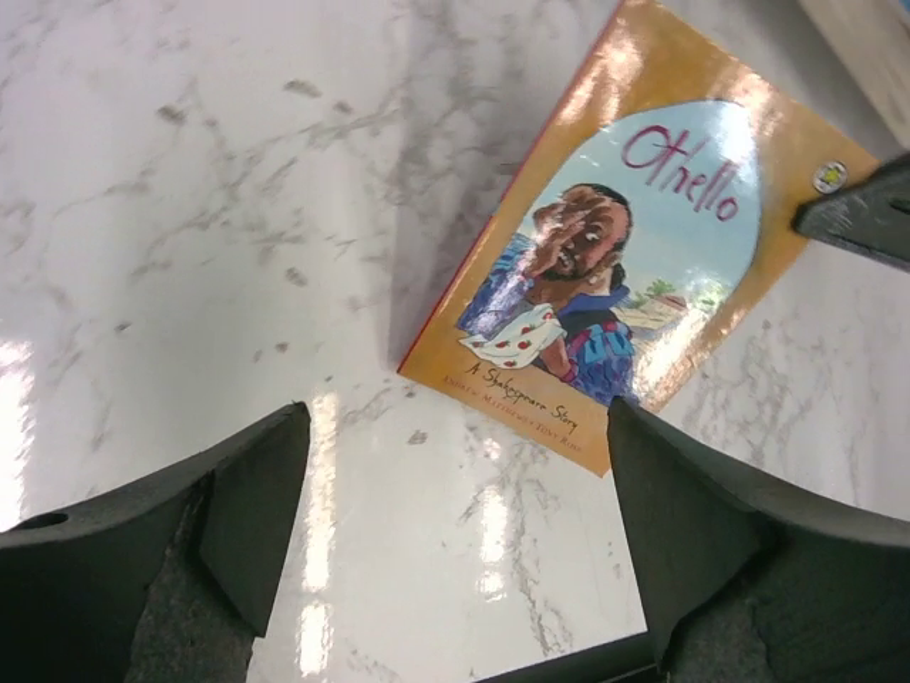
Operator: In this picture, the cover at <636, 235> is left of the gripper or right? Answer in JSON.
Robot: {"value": "right"}
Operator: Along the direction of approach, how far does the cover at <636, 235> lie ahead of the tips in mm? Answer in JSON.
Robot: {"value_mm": 118}
